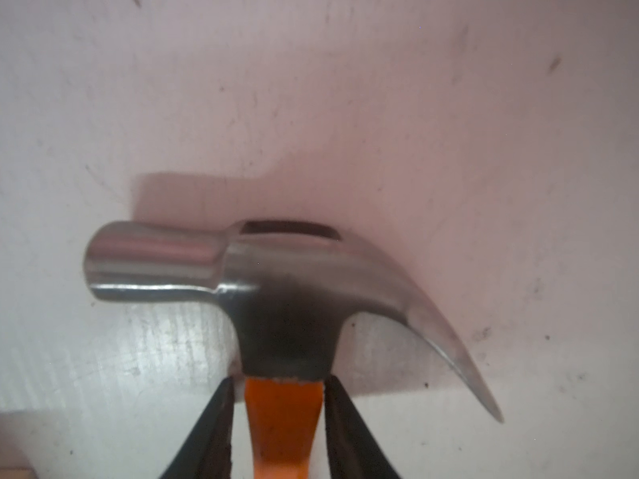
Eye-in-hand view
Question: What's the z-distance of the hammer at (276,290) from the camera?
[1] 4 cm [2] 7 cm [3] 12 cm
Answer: [2]

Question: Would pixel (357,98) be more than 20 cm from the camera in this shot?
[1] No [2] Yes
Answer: [1]

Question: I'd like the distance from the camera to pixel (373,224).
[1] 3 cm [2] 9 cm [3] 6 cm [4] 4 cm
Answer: [2]

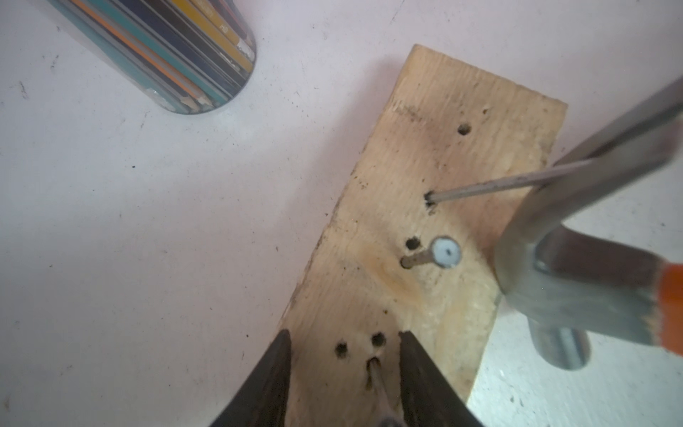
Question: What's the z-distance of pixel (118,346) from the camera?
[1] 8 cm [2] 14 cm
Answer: [2]

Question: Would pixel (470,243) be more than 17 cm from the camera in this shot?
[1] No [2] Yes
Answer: [1]

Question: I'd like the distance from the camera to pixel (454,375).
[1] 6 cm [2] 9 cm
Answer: [2]

